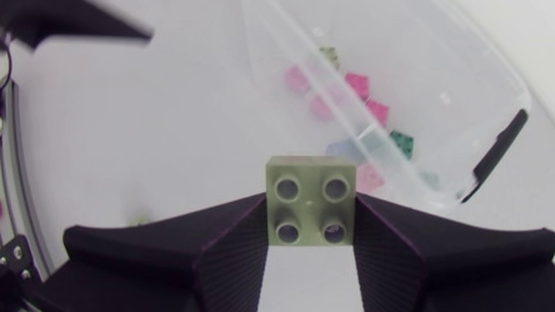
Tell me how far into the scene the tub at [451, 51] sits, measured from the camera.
0.242 meters.
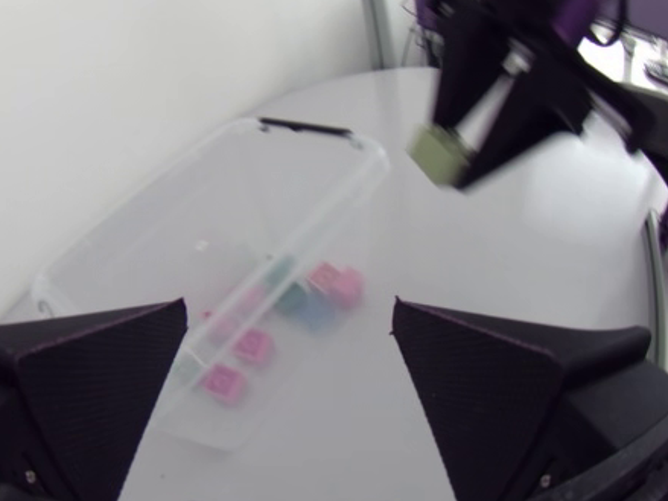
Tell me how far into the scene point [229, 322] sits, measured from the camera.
0.174 meters.
